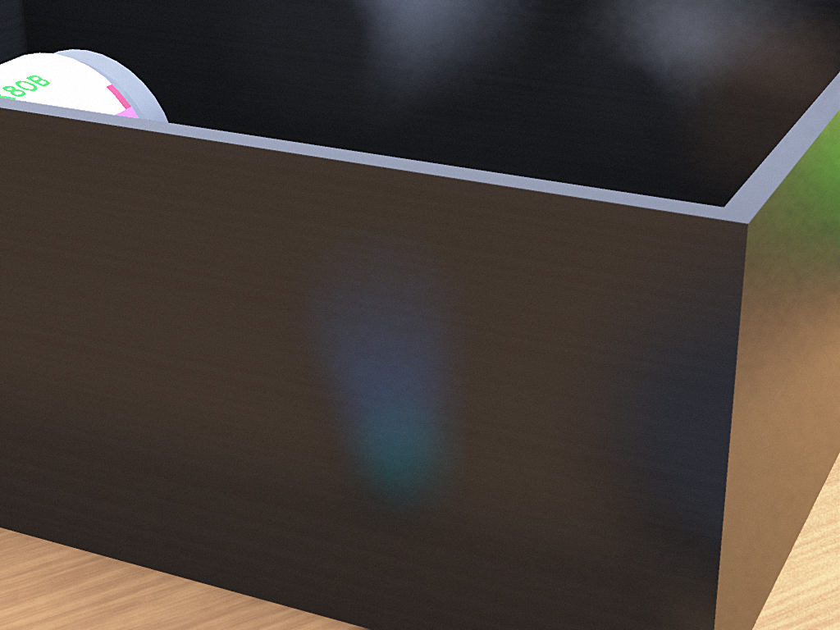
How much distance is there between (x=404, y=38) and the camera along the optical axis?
0.632 metres

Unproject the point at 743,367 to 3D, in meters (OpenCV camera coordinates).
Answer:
(0.067, 0.011, 0.347)

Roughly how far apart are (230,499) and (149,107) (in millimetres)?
215

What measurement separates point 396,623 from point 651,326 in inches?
4.26

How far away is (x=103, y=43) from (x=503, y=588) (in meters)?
0.382

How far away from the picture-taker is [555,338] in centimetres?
35.6

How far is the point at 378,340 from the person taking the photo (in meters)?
0.376

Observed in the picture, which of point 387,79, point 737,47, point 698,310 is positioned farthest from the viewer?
point 387,79

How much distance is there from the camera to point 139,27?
68.2cm

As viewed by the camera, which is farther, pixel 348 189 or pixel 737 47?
pixel 737 47

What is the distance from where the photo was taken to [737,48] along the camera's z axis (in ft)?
1.897

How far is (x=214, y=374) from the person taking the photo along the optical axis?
0.401 m

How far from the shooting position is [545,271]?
351mm

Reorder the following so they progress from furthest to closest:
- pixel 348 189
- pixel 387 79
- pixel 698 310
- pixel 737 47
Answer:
pixel 387 79, pixel 737 47, pixel 348 189, pixel 698 310

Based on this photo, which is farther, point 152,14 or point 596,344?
point 152,14

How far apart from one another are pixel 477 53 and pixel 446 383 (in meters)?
0.273

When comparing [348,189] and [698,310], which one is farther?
[348,189]

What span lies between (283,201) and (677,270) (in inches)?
3.57

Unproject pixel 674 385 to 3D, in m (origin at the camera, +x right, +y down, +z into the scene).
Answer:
(0.053, 0.015, 0.348)

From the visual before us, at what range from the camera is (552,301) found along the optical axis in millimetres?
353

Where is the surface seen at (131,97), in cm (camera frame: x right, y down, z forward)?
(-10.0, -7.6, 58.3)

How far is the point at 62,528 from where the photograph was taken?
443mm

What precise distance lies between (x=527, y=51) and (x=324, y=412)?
259 mm
